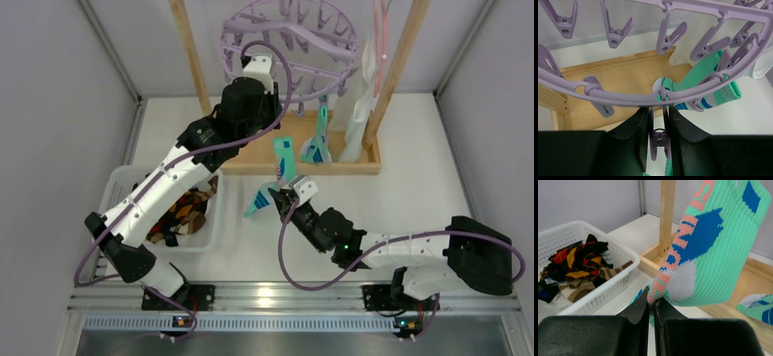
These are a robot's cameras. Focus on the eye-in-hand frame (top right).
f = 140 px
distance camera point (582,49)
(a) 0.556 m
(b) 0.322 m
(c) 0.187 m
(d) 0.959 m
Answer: a
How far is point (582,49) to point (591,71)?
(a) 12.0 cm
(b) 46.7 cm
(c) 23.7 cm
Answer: a
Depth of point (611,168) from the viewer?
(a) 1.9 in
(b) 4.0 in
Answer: a
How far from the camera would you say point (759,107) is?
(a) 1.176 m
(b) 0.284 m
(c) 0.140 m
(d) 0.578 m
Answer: d
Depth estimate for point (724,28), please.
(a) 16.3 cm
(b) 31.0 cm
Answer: b
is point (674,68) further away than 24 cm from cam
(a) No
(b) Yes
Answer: b
